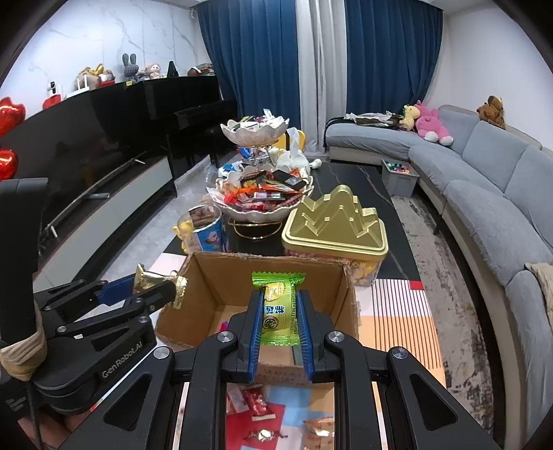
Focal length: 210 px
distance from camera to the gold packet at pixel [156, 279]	0.165 m
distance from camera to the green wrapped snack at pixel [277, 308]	0.108 m
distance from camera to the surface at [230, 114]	2.154 m
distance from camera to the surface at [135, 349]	0.079 m
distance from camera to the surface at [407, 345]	0.309 m
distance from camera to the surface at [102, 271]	1.032 m
